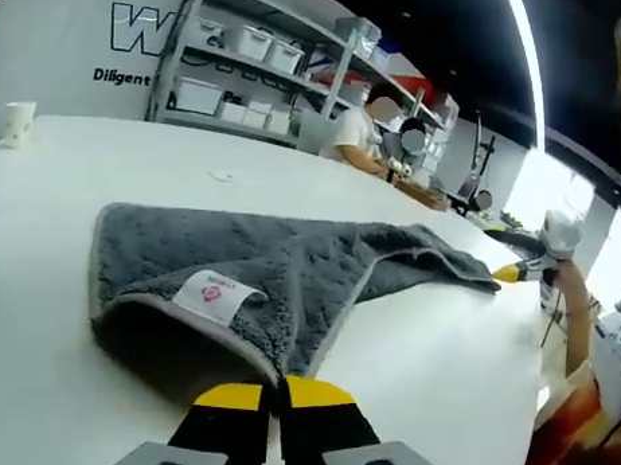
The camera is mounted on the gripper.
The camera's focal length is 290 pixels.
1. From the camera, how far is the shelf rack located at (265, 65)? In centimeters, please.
About 197.4 cm.
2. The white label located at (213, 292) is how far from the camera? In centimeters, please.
About 13.5 cm.
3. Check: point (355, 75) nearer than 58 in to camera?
Nope.
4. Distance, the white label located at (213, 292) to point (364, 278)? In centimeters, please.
About 19.1 cm.
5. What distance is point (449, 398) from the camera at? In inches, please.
About 7.4 in.
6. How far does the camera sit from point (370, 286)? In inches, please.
About 11.8 in.
